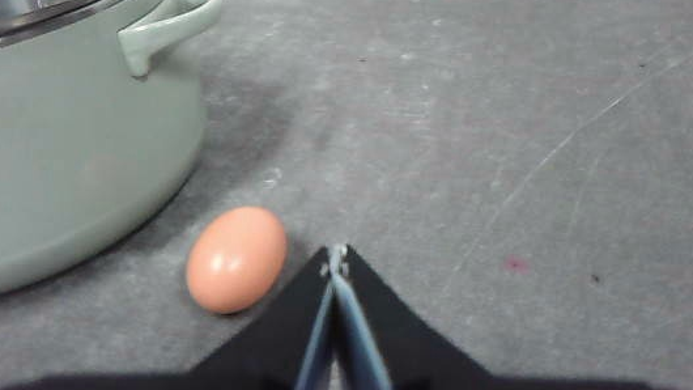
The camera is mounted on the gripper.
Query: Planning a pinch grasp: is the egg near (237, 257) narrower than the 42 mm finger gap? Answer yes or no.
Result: no
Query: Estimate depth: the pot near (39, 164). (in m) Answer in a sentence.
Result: The pot near (39, 164) has a depth from the camera of 0.267 m.
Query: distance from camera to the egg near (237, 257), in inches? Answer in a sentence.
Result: From where the picture was taken, the egg near (237, 257) is about 10.9 in away.
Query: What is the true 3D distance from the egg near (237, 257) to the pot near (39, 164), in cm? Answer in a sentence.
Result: The vector from the egg near (237, 257) to the pot near (39, 164) has a length of 9.8 cm.
